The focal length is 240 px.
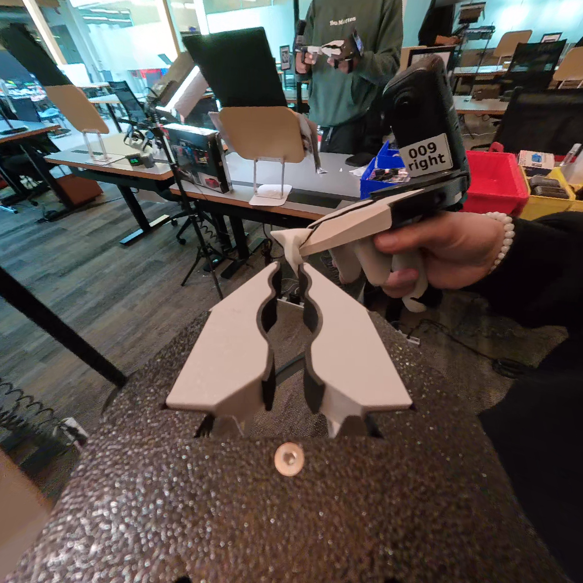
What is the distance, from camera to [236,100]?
2.939ft

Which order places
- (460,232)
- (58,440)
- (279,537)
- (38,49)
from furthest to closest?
(38,49) > (58,440) > (460,232) > (279,537)

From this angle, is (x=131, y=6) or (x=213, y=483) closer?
(x=213, y=483)

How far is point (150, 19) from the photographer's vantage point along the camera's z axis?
4.87 metres

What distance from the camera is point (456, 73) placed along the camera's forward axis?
3433 millimetres

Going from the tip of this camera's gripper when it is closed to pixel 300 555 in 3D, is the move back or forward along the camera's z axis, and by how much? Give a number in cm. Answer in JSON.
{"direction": "back", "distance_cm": 11.4}

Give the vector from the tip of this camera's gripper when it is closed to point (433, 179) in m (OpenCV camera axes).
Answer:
(0.106, -0.069, 0.029)

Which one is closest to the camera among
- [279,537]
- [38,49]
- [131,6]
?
[279,537]

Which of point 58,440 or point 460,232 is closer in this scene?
point 460,232

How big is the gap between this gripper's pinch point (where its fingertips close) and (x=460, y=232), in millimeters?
130

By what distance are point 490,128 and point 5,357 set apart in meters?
6.57

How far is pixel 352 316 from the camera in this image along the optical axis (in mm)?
94

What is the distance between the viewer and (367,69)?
1.07 m

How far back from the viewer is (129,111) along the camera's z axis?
3610 mm

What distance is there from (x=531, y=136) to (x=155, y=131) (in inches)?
77.55

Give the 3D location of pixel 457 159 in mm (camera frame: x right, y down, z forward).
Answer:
(139, -111, 205)

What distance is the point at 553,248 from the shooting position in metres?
0.20

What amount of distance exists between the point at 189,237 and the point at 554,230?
8.166ft

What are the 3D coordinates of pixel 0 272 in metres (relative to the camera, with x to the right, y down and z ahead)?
(-0.732, -0.047, 0.616)

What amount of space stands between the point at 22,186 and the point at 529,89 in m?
5.16

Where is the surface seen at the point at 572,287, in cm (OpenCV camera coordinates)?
(22.8, -0.3, 19.9)

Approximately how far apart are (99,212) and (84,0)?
5047mm

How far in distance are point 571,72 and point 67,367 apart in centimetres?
468.4

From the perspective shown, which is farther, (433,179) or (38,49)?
(38,49)

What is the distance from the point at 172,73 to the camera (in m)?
1.03

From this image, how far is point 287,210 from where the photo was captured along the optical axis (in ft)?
3.57

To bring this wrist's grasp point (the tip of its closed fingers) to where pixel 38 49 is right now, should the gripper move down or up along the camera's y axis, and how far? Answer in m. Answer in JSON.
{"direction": "up", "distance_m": 1.108}
